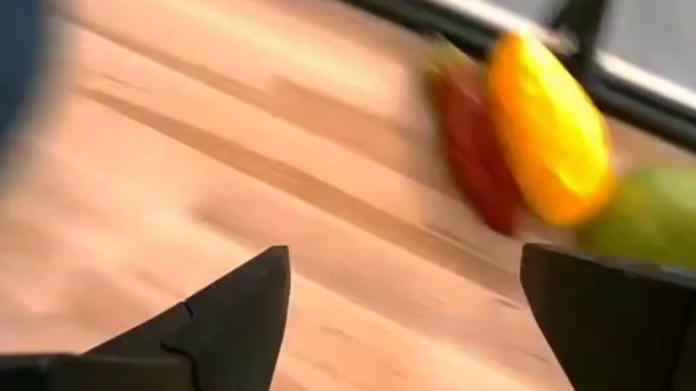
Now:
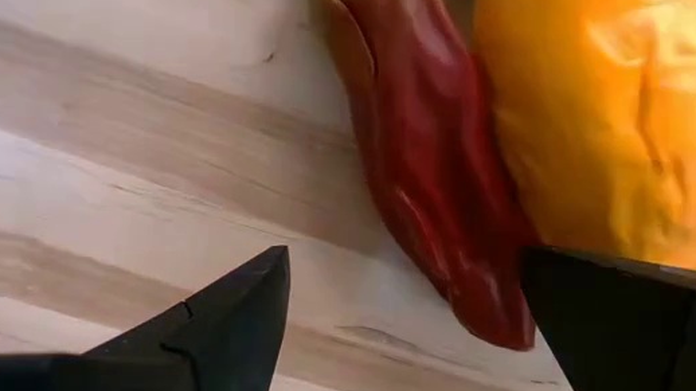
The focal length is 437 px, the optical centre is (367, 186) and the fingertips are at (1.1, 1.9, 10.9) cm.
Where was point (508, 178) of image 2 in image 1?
[504, 163]
